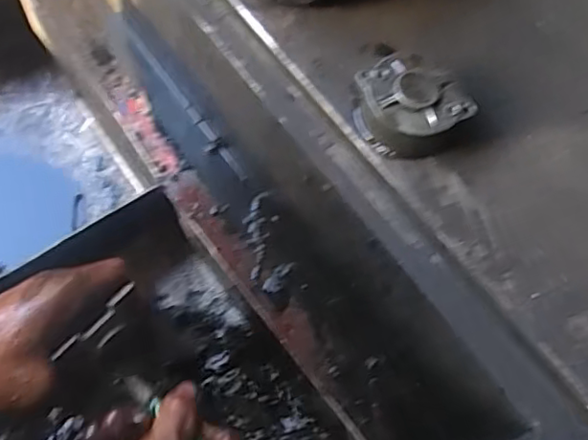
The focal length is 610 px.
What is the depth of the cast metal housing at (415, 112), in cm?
50.8
